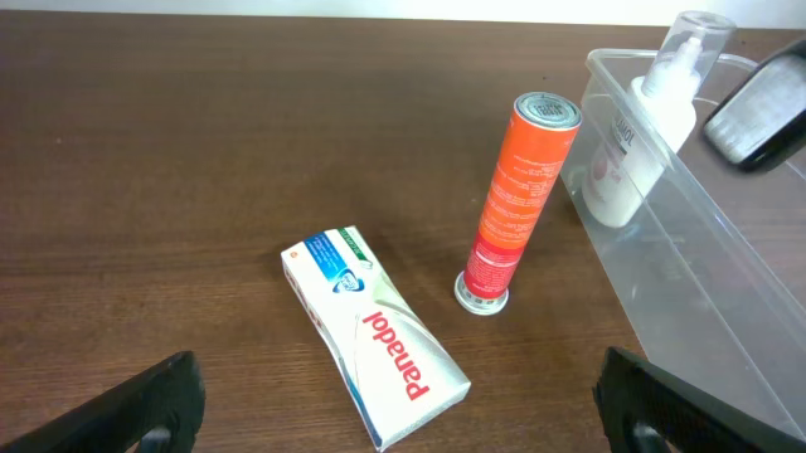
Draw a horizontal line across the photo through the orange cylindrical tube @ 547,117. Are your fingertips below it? Yes.
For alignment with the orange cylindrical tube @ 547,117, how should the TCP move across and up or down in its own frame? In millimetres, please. Move 57 mm right and 40 mm up.
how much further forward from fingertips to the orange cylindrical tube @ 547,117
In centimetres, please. About 9.2 cm along the axis.
